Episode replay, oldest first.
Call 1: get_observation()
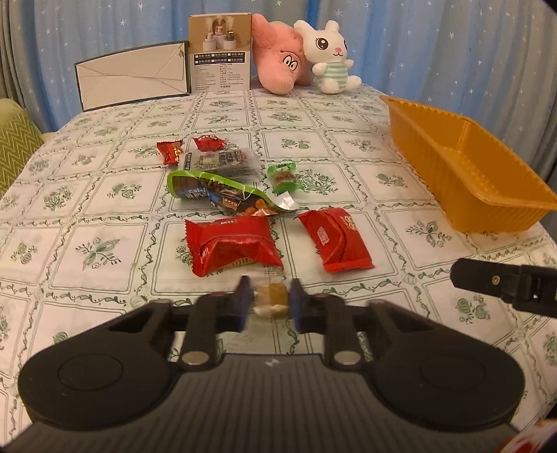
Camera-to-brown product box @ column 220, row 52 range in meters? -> 0.461 m
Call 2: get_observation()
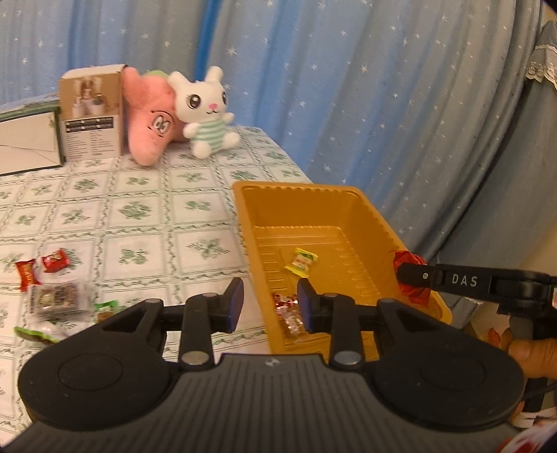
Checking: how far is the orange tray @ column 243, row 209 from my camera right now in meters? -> 0.315 m
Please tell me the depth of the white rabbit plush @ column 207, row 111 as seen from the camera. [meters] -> 0.467 m
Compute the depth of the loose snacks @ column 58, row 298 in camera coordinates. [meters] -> 0.198 m
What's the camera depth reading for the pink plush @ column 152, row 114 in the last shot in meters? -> 0.452 m
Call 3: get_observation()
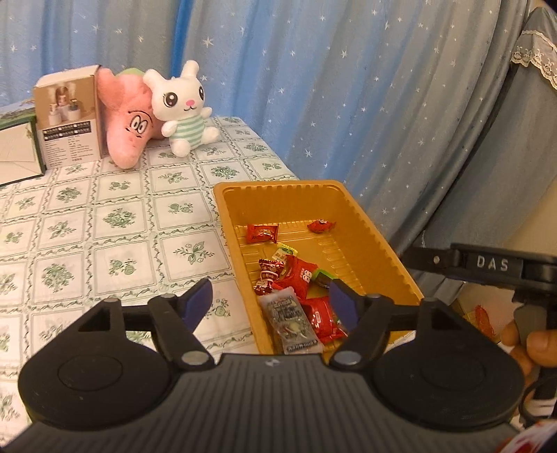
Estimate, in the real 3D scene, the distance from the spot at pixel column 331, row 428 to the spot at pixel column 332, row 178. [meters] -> 1.053 m
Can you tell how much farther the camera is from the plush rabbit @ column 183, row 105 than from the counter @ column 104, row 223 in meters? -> 0.110 m
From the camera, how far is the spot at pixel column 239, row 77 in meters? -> 0.654 m
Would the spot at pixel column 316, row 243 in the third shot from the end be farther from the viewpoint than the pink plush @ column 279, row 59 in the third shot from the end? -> no
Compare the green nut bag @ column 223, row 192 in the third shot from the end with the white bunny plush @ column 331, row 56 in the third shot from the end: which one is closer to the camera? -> the green nut bag
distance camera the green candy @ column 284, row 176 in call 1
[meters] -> 0.250 m
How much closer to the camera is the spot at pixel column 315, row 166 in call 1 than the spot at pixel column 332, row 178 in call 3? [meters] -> 0.752 m
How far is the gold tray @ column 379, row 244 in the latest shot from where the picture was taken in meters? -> 0.337 m
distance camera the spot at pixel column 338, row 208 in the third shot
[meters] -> 0.413 m
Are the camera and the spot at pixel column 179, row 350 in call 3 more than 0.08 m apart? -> no
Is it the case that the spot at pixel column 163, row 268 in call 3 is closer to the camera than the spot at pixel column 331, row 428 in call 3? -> no
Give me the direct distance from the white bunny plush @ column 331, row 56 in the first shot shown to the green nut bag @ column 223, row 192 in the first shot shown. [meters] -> 0.455 m
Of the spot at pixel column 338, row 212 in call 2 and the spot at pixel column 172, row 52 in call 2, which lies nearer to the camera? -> the spot at pixel column 338, row 212 in call 2
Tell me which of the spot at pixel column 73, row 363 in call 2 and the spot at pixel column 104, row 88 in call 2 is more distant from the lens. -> the spot at pixel column 104, row 88 in call 2
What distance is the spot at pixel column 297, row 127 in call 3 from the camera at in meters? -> 0.845 m
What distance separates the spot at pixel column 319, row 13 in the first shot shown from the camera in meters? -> 0.561 m
